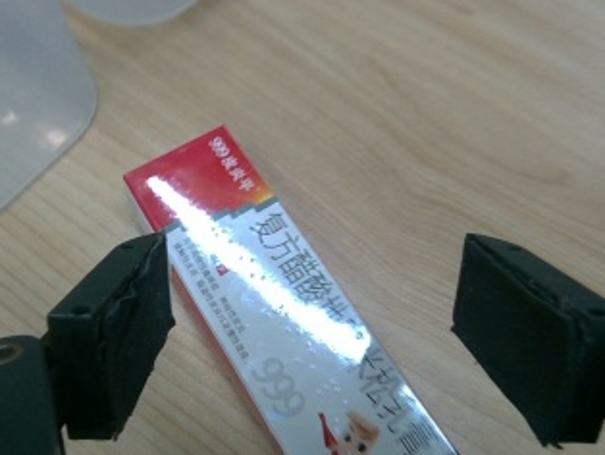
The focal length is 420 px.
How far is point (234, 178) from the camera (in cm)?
14.9
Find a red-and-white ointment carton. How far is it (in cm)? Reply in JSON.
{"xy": [341, 411], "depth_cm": 12.4}
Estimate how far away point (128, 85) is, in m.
0.180
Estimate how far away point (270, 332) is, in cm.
13.1
